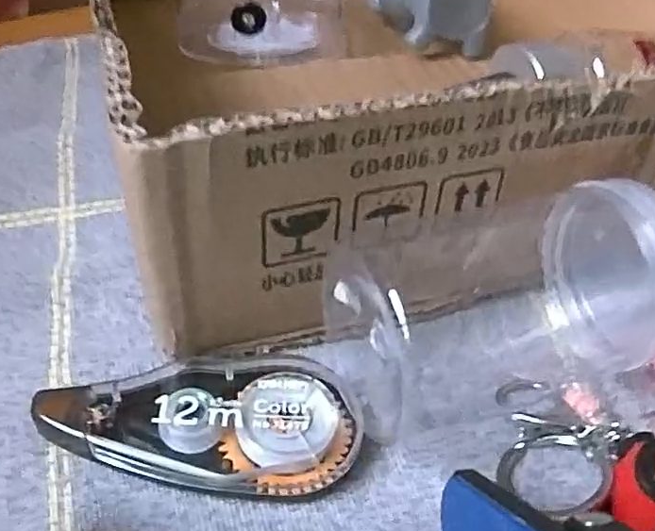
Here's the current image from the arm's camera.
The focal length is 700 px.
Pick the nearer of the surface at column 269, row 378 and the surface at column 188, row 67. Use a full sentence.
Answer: Of the surface at column 269, row 378 and the surface at column 188, row 67, nearest the camera position is the surface at column 269, row 378.
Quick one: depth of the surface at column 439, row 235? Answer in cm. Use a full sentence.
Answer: The camera is separated from the surface at column 439, row 235 by 18.5 centimetres.
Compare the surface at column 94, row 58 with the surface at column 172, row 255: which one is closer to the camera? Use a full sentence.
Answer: Comparing how far the surface at column 94, row 58 and the surface at column 172, row 255 are from the camera, the nearer is the surface at column 172, row 255.
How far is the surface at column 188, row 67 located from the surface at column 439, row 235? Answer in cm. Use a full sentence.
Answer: In the real scene, the surface at column 188, row 67 and the surface at column 439, row 235 are separated by 14.5 centimetres, point to point.
